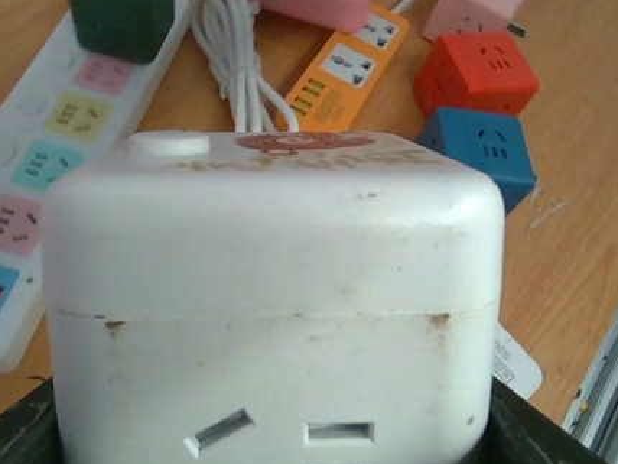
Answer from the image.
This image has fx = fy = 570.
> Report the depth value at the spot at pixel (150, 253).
6.1 cm
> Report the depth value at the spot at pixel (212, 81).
42.5 cm
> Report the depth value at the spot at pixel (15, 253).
29.7 cm
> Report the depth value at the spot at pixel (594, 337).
38.4 cm
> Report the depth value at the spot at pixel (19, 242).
30.0 cm
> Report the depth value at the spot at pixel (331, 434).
7.0 cm
